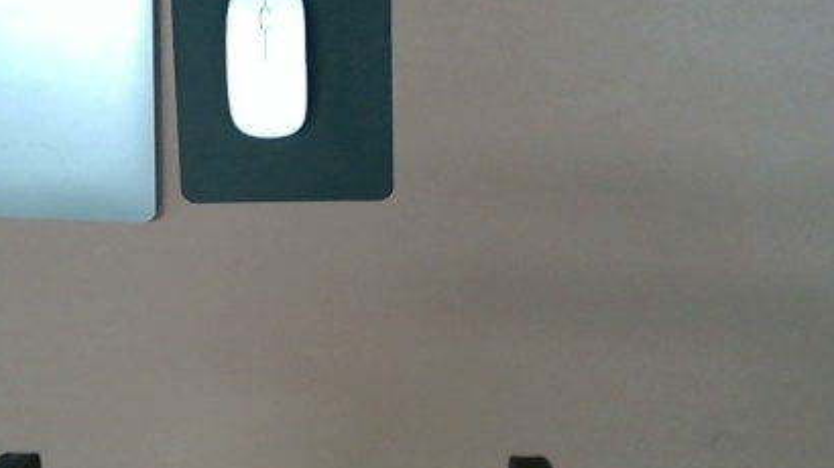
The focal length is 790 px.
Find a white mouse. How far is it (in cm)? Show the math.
Location: (265, 11)
Opposite edges: (226, 59), (306, 59)
Size in pixels = 306 - 226 = 80 px
True size ≈ 5.9 cm
Depth = focal length × true size / size in pixels = 790 × 5.9 / 80 = 58.3 cm
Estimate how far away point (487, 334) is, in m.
0.62
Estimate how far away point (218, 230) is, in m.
0.62
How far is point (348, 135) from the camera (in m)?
0.60
